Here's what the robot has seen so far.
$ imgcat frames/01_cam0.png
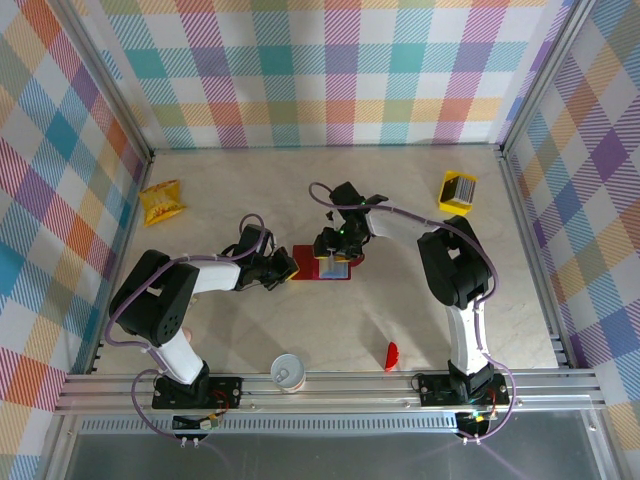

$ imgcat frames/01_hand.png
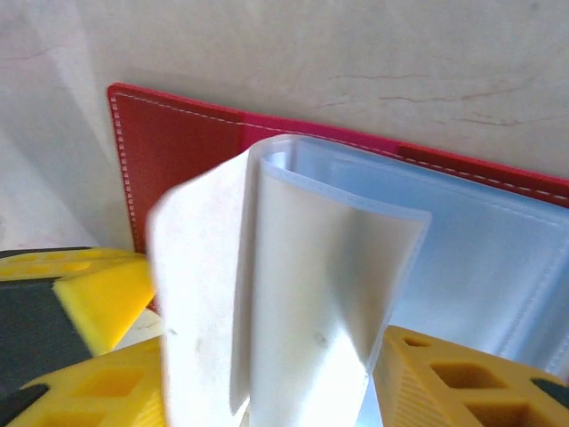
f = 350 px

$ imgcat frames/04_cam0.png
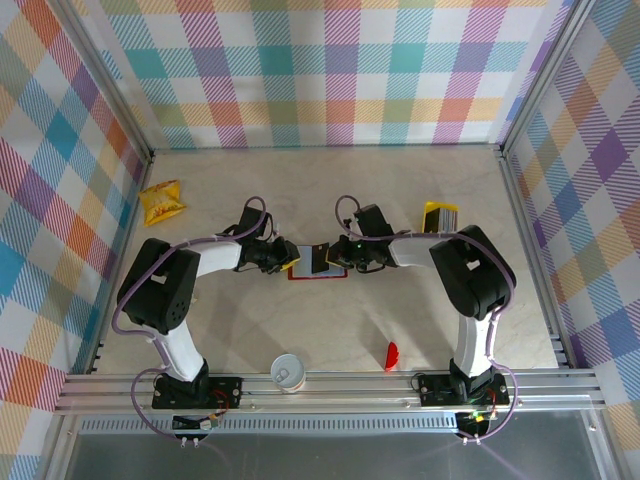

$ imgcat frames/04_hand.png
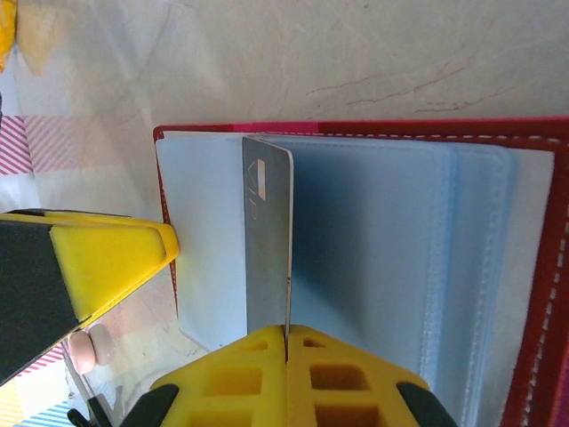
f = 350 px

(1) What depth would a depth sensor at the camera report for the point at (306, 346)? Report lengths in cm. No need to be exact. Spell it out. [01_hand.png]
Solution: Ten centimetres.
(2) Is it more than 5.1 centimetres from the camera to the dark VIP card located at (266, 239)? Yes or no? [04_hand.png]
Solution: Yes.
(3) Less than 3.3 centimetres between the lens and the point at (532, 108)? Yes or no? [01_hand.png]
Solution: No.
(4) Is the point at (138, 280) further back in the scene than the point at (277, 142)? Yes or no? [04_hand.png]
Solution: Yes.
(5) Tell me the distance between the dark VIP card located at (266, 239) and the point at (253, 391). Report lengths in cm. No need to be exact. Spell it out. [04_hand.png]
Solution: Four centimetres.
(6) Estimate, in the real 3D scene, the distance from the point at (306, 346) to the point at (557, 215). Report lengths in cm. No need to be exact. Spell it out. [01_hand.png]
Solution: Seven centimetres.
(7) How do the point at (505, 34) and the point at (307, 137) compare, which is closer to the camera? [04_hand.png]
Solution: The point at (505, 34).
